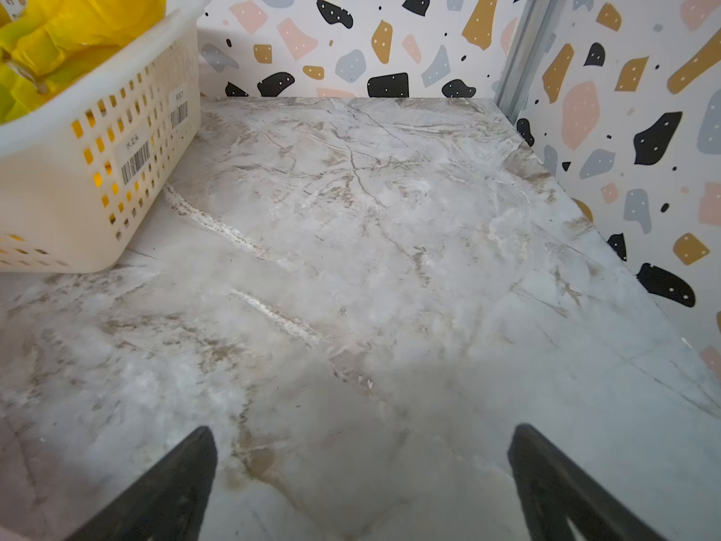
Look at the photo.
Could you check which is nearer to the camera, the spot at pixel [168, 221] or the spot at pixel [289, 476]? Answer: spot at pixel [289, 476]
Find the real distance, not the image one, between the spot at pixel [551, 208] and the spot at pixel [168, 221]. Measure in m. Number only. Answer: 0.322
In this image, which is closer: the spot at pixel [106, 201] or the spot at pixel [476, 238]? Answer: spot at pixel [106, 201]
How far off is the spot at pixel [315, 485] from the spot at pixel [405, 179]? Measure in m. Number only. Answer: 0.233
